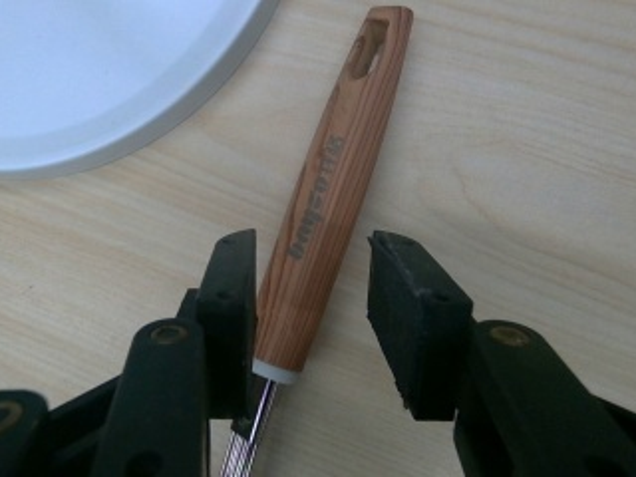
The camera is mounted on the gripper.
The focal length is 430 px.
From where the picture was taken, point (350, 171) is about 5.1 inches away.
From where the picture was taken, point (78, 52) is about 5.7 inches away.
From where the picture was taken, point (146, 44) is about 5.6 inches away.
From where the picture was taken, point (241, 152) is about 5.9 inches away.
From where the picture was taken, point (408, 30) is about 5.5 inches away.
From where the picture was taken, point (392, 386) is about 5.7 inches away.
